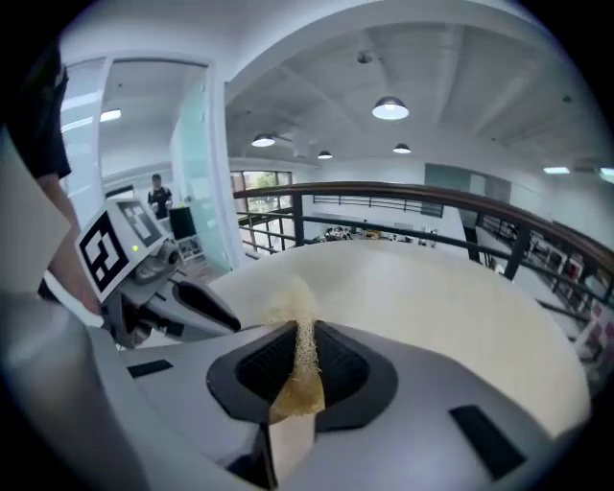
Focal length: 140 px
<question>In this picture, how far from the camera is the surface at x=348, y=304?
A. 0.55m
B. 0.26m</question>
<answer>B. 0.26m</answer>
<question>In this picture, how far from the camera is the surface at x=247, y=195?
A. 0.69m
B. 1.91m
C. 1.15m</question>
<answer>C. 1.15m</answer>
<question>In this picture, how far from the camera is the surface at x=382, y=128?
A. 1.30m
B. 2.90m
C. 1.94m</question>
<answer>B. 2.90m</answer>
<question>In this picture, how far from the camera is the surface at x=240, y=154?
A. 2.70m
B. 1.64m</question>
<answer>A. 2.70m</answer>
